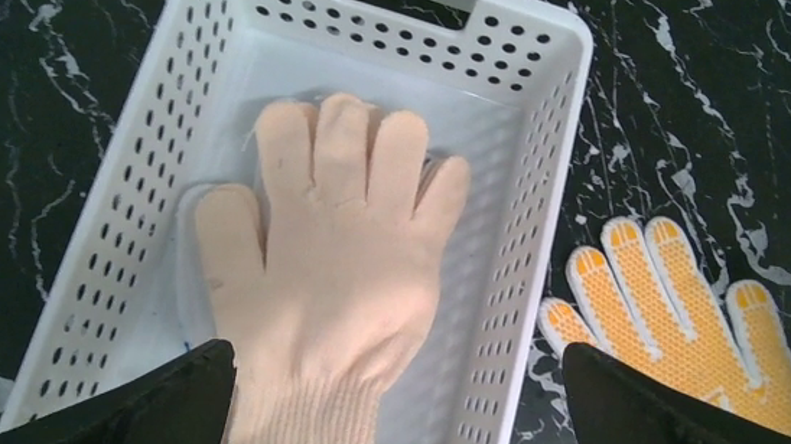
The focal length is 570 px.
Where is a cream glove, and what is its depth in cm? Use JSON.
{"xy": [326, 306], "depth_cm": 30.2}
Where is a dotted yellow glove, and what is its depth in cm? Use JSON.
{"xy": [644, 296], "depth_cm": 35.3}
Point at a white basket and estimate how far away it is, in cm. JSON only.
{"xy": [256, 29], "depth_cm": 35.6}
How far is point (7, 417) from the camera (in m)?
0.229
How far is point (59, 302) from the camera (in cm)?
24.0
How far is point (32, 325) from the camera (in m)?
0.316
